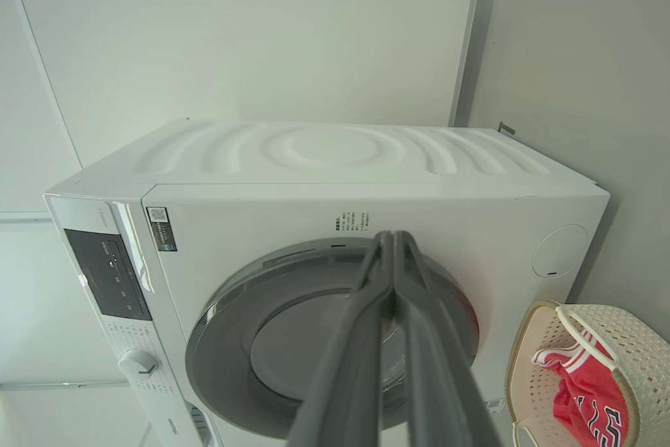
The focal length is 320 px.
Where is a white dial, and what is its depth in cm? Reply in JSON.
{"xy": [137, 364], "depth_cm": 49.4}
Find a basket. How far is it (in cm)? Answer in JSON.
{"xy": [655, 379], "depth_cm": 37.3}
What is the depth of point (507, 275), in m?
0.512
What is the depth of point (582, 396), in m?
0.452
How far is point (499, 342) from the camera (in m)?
0.578
